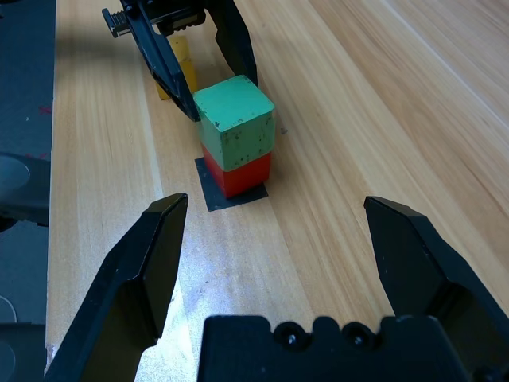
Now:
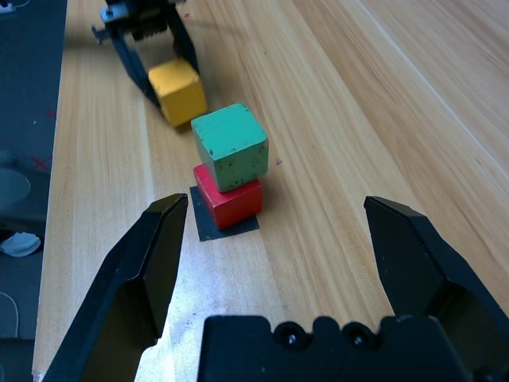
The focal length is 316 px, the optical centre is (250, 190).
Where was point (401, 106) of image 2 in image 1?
[405, 71]
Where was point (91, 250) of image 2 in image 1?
[97, 225]
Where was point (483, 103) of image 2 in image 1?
[488, 65]
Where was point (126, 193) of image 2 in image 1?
[129, 168]
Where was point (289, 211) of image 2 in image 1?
[297, 178]
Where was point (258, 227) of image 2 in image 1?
[266, 194]
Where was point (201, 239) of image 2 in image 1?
[209, 209]
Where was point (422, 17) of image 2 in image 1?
out of view
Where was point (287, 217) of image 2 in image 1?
[295, 184]
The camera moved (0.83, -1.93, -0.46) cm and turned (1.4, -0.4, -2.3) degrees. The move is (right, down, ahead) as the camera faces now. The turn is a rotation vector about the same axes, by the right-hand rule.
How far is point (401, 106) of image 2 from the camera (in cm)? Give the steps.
In image 1: (405, 71)
Lens distortion: small
With the camera's turn undone = (405, 71) rotated by (-1.4, 0.4, 2.3) degrees = (411, 86)
Disparity in y = 86 - 106 = -20 px
Pixels from centre = 86 - 190 = -104 px
Depth = (focal length * move down - pixels from centre * move ahead) / disparity = (316 * (-1.93) - (-104) * (-0.46)) / (-20) = (-609.88 - 47.84) / (-20) = -657.72 / (-20) = 32.9 cm
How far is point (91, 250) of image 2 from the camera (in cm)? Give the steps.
In image 1: (97, 225)
Lens distortion: small
With the camera's turn undone = (97, 225) rotated by (-1.4, 0.4, 2.3) degrees = (98, 227)
Disparity in y = 227 - 250 = -23 px
Pixels from centre = 227 - 190 = 37 px
Depth = (focal length * move down - pixels from centre * move ahead) / disparity = (316 * (-1.93) - 37 * (-0.46)) / (-23) = (-609.88 - (-17.02)) / (-23) = -592.86 / (-23) = 25.8 cm
